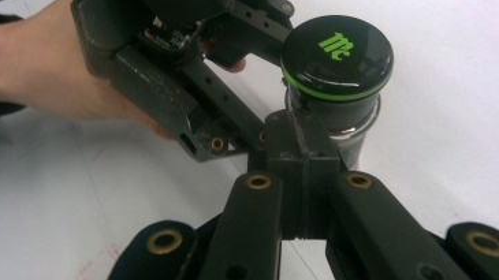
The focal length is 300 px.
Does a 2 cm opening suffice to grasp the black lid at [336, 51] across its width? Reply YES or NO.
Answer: NO
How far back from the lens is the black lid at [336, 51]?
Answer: Seen from the camera, the black lid at [336, 51] lies at a depth of 10.8 cm.
